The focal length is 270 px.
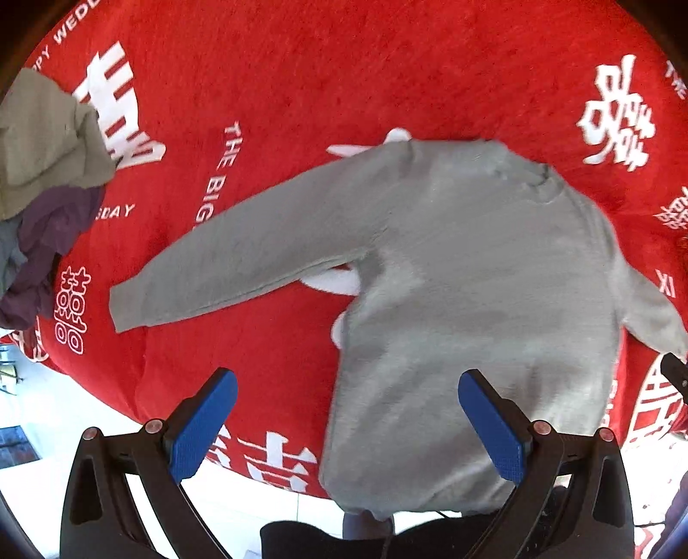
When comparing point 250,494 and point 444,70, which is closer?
point 444,70

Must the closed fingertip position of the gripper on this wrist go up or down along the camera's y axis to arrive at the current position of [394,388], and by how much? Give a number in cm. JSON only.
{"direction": "down", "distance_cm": 4.2}

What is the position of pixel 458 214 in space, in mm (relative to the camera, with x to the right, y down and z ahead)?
(108, -75, 240)

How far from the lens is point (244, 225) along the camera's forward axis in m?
0.242

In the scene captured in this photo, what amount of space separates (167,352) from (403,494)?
0.302 m

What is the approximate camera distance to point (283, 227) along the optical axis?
0.773 ft

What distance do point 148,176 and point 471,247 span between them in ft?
1.587

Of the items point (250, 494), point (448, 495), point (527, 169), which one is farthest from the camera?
point (250, 494)

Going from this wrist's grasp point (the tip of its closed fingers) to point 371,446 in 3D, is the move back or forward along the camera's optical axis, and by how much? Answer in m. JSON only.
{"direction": "forward", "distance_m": 0.065}

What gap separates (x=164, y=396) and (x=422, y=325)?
1.016 ft

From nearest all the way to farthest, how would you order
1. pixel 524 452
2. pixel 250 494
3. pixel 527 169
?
pixel 524 452, pixel 527 169, pixel 250 494

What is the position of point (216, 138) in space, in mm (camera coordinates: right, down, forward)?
(-201, -235, 331)

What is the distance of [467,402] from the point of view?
0.102 metres

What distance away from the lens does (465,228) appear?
237 mm

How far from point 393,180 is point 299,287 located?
138 millimetres

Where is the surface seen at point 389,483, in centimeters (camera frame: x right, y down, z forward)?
(3.6, 16.4, 18.6)

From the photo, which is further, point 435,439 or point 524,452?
point 435,439

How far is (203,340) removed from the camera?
27.0cm

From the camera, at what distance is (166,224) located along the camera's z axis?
12.18 inches

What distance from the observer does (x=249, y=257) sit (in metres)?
0.238

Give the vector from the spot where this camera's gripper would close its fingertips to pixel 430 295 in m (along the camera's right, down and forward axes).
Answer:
(0.070, -0.031, 0.090)

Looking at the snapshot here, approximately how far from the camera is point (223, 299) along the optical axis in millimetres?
238

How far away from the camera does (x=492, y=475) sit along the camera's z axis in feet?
0.572

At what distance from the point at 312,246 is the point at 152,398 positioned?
11.23 inches

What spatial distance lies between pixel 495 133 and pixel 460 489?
39.5 cm

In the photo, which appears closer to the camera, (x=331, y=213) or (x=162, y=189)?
(x=331, y=213)

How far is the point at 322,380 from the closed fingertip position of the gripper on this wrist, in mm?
117
